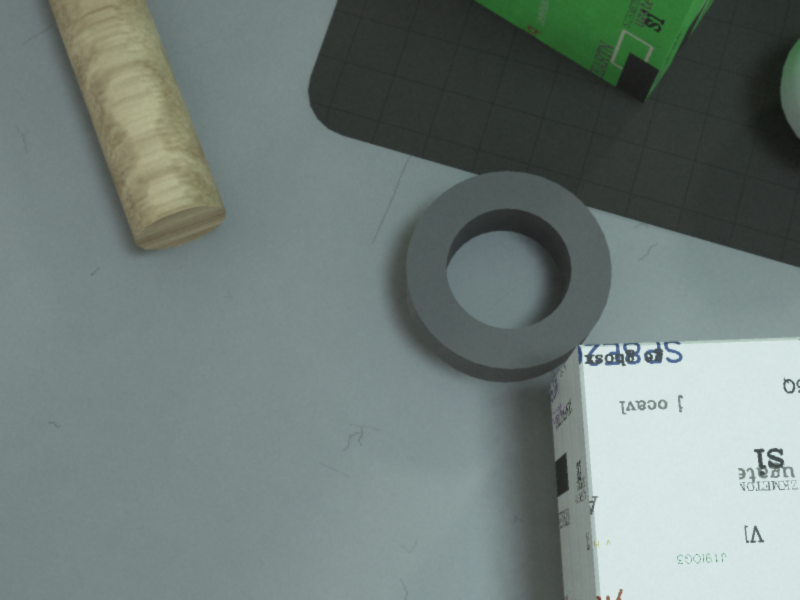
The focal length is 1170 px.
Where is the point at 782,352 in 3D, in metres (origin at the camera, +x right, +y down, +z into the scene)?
(0.084, 0.012, 0.258)

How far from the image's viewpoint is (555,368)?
312 mm

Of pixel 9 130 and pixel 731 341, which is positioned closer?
pixel 731 341

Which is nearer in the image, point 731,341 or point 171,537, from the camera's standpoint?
point 731,341

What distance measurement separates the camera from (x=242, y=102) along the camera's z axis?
0.331 meters

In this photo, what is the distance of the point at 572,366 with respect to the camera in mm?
268

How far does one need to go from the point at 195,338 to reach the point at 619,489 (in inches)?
4.88

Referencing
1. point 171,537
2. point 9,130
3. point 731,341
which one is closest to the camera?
point 731,341

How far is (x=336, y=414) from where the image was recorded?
30.9cm

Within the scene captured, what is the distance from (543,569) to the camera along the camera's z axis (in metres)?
0.299

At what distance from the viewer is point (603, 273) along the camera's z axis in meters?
0.299

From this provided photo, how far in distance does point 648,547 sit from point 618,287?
0.293 ft

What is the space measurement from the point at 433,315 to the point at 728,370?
7.6cm

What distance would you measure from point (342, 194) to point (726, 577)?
0.475 ft

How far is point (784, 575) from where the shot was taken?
0.246 meters

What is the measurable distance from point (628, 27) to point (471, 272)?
0.076 metres

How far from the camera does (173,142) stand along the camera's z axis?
0.994 feet

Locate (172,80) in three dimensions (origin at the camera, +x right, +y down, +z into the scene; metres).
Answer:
(-0.061, -0.059, 0.315)

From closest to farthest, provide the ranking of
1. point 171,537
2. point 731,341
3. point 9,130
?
point 731,341, point 171,537, point 9,130

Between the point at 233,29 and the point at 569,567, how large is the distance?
176 millimetres

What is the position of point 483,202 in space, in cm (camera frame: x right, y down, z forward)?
(2.2, -2.5, 30.3)

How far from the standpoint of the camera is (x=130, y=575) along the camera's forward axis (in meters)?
0.299
